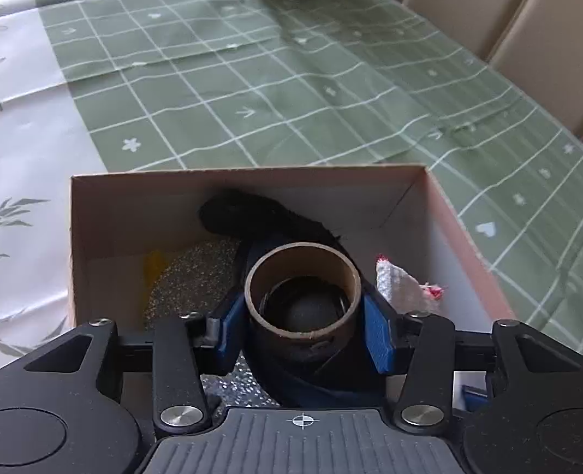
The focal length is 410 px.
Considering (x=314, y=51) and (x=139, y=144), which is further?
(x=314, y=51)

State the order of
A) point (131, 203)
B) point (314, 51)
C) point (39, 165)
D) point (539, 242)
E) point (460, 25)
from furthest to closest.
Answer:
point (460, 25) > point (314, 51) > point (539, 242) > point (39, 165) > point (131, 203)

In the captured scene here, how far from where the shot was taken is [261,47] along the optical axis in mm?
385

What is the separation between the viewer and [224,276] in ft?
0.66

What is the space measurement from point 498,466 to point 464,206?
0.28 metres

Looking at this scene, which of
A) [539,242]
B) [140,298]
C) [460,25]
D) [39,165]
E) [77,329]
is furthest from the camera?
[460,25]

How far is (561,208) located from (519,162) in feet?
0.24

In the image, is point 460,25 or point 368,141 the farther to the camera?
point 460,25

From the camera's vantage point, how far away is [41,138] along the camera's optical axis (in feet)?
0.80

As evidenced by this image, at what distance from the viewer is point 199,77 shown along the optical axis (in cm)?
33.1

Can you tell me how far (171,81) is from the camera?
31.8 cm

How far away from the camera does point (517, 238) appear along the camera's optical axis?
0.29 m

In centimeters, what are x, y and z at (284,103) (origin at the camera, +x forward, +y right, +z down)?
(33.6, -0.6, -11.3)

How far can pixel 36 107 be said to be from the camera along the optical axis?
25.9 centimetres

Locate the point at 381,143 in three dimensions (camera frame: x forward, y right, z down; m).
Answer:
(0.339, 0.077, -0.080)

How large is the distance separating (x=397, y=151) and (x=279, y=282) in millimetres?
227

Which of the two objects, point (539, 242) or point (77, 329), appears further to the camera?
point (539, 242)

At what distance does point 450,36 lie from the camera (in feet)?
1.77

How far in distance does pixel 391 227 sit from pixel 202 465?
0.23 metres

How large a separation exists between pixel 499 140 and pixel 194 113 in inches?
13.19

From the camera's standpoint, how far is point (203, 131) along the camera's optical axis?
0.953 feet

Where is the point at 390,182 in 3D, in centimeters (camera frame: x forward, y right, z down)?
(23.1, 5.7, -3.1)

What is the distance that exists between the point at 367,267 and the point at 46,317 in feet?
0.62
